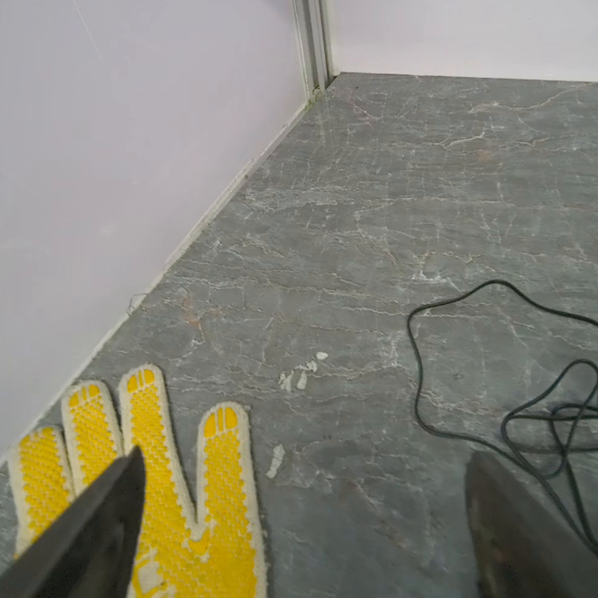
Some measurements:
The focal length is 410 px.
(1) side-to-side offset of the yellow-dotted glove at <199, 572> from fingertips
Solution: Left 0.046m.
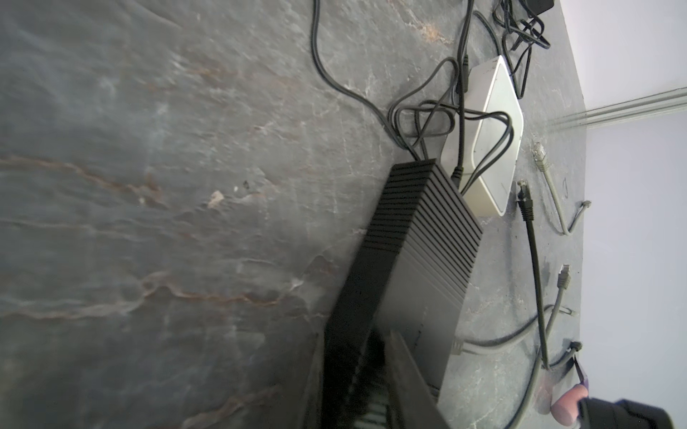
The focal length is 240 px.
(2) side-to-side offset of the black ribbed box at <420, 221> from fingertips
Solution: Right 0.035m.
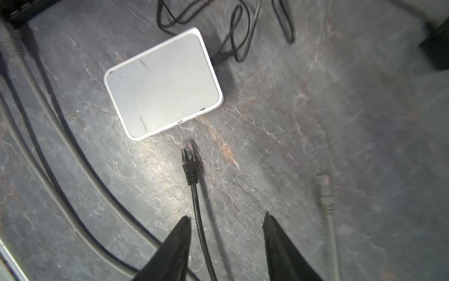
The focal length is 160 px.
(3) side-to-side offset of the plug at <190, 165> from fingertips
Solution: Left 0.039m.
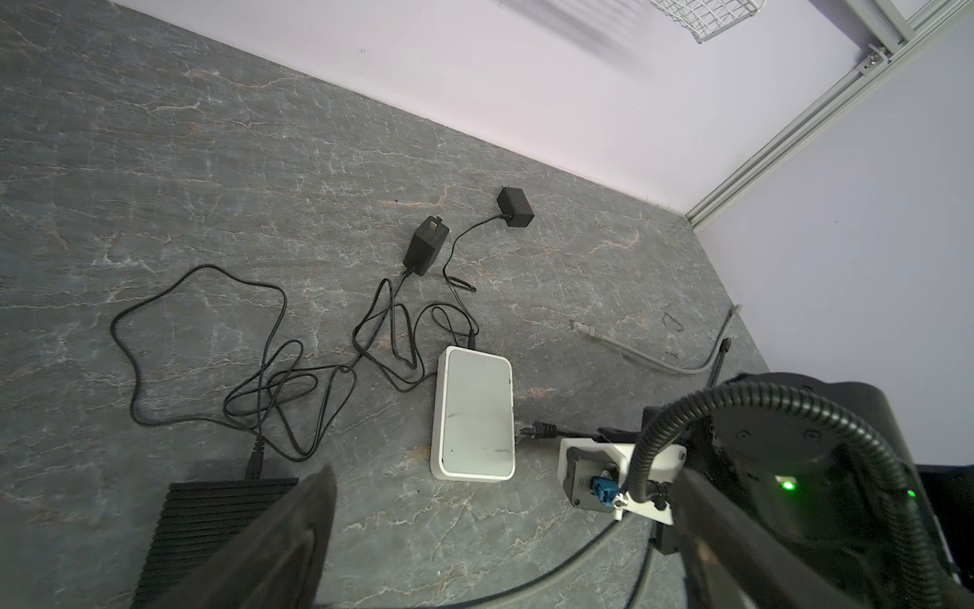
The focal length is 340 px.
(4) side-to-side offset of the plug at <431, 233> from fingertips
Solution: Left 0.059m.
